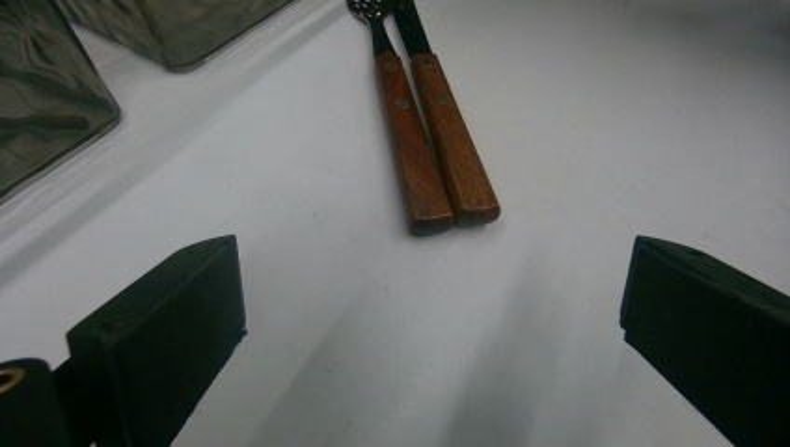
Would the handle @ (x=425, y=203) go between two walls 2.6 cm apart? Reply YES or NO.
YES
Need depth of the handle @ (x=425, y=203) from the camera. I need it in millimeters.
142 mm
